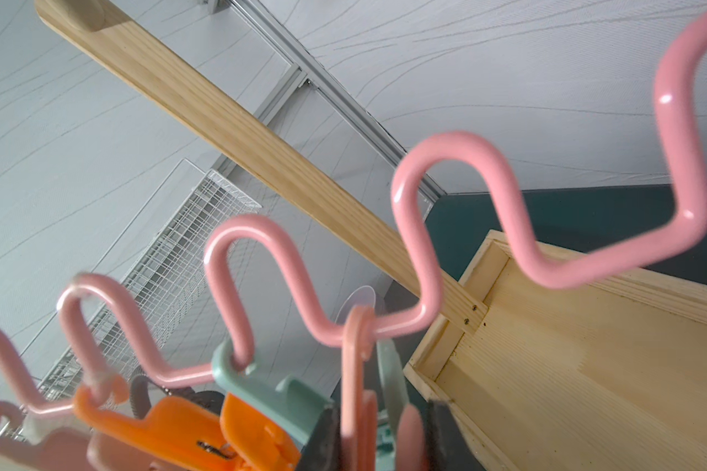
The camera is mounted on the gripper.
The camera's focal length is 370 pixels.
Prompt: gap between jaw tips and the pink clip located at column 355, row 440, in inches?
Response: 0.5

